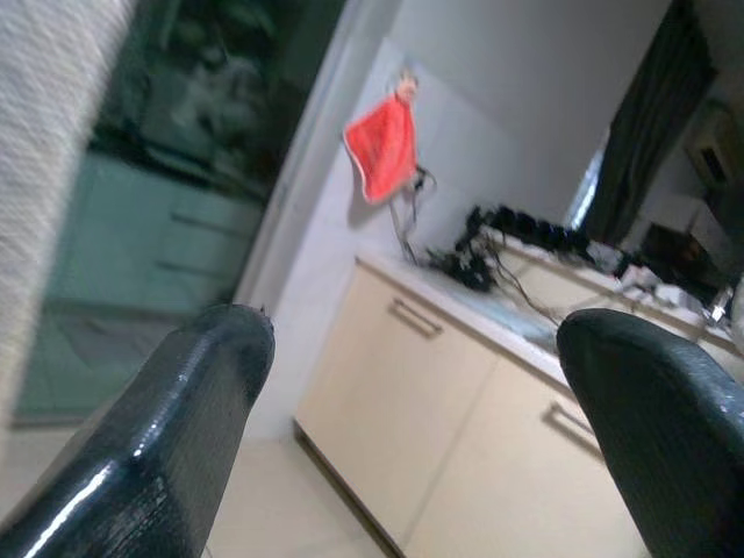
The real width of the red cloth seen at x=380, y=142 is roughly 6.7 inches.
